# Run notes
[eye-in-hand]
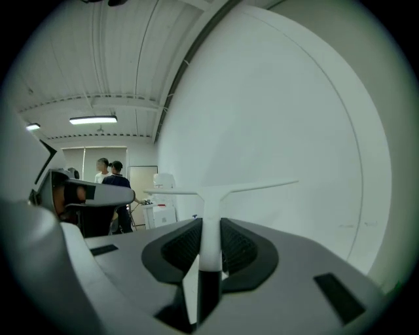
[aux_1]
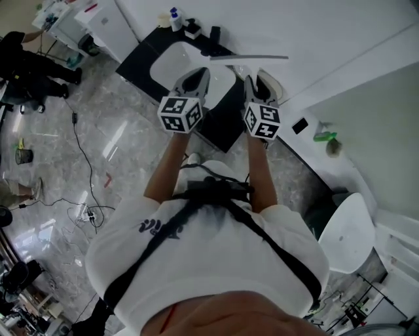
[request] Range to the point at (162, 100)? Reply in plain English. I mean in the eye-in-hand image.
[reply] The z-distance from the camera to the point at (162, 100) is 1.49 meters.
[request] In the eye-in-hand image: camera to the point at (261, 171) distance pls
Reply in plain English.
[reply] The depth at the point at (261, 171) is 0.33 meters.
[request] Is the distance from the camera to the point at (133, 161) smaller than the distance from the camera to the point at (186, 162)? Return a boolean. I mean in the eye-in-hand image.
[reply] false
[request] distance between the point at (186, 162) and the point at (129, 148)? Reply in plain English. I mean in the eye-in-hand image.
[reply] Straight-line distance, the point at (186, 162) to the point at (129, 148): 2.95 meters.
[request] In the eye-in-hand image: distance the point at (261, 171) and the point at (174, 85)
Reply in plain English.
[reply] The segment joining the point at (261, 171) and the point at (174, 85) has a length of 1.87 meters.
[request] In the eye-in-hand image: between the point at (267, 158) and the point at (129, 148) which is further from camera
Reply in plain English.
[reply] Of the point at (267, 158) and the point at (129, 148), the camera is farther from the point at (129, 148).
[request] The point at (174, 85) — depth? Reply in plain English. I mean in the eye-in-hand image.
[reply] The z-distance from the camera to the point at (174, 85) is 1.30 meters.
